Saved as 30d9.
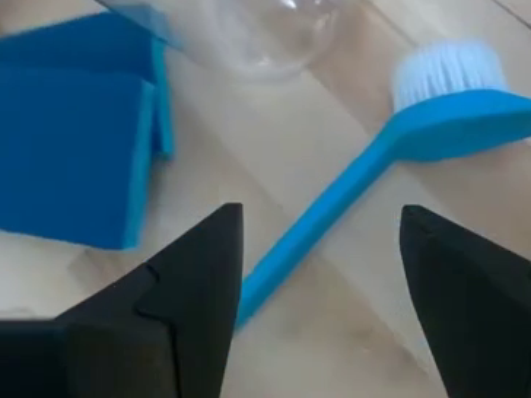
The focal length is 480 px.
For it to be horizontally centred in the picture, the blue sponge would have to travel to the right.
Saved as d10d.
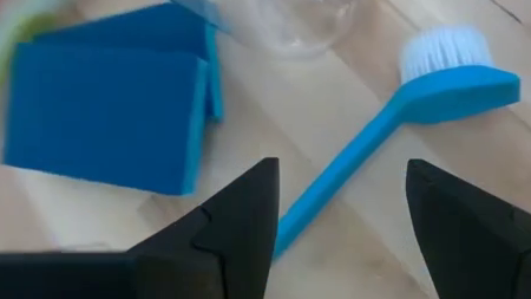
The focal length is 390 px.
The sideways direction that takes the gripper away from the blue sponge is right.
